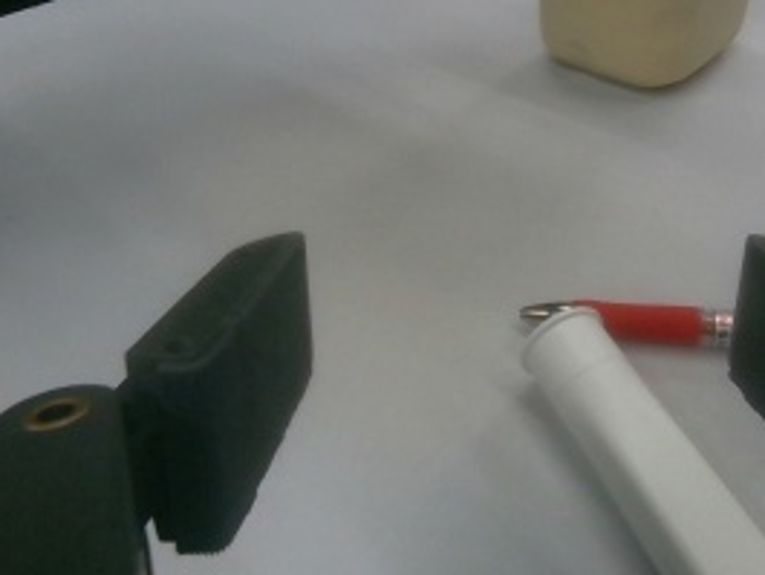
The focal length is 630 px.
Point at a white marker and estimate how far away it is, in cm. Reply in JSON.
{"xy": [639, 452], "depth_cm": 15.0}
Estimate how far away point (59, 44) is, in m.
0.405
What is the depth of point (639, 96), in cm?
30.0
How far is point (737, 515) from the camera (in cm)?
13.8
